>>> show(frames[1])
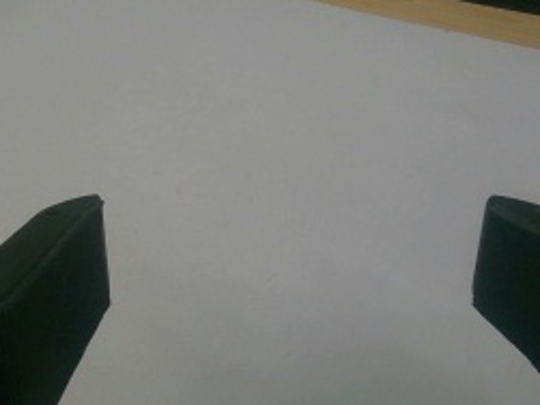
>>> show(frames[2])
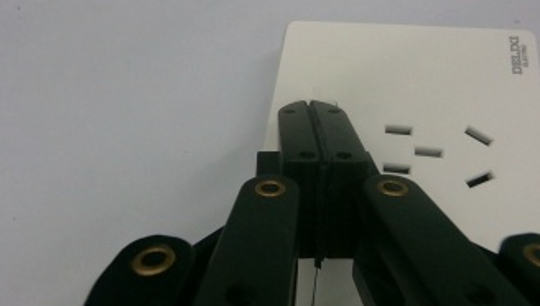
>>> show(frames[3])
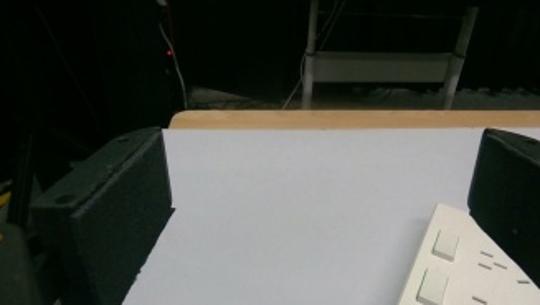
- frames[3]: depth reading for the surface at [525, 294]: 21 centimetres
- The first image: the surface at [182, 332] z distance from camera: 19 centimetres
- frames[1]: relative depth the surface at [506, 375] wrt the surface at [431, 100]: -12 centimetres
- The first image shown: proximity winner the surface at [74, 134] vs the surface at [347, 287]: the surface at [347, 287]
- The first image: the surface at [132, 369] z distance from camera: 17 centimetres
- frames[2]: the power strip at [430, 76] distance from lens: 12 centimetres
